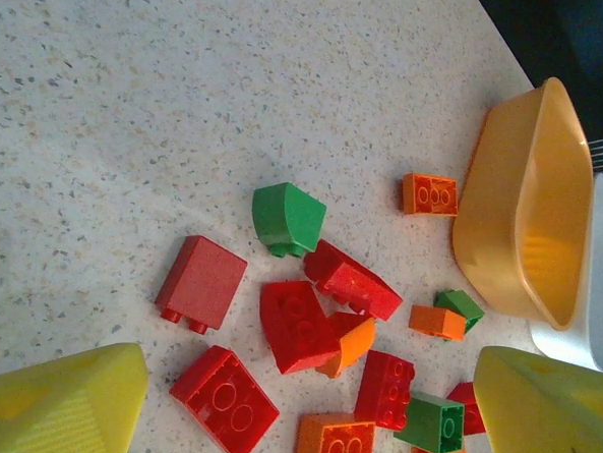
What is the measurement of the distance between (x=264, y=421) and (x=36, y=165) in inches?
6.38

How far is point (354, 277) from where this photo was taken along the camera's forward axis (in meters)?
0.237

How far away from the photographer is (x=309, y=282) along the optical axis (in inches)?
9.68

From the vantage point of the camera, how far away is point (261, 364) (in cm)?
23.2

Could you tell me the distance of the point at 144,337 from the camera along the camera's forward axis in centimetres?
19.1

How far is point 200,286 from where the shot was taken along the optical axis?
0.638ft

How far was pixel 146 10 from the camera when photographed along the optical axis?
201 mm

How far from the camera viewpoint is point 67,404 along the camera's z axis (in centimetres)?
6.6

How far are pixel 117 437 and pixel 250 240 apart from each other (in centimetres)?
15.4

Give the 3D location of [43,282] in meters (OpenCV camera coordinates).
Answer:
(-0.109, 0.023, 0.166)

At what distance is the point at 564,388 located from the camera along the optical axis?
69 millimetres

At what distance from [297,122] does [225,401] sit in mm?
171

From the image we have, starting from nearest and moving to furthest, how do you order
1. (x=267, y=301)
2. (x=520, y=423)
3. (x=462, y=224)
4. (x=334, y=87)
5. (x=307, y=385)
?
(x=520, y=423)
(x=267, y=301)
(x=307, y=385)
(x=334, y=87)
(x=462, y=224)

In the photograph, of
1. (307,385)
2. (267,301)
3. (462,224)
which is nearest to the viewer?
(267,301)

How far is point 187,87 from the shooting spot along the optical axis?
213 millimetres

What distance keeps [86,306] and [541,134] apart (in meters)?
0.483

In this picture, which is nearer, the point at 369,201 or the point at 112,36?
the point at 112,36

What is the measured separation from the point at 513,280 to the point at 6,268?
0.350m

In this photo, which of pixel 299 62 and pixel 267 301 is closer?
pixel 267 301

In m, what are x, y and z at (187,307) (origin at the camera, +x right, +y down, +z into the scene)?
(-0.054, 0.039, 0.190)

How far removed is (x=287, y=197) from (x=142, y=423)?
5.13 inches

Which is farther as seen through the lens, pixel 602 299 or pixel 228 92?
pixel 602 299

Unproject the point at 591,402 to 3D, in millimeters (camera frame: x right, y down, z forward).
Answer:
(51, 31, 69)
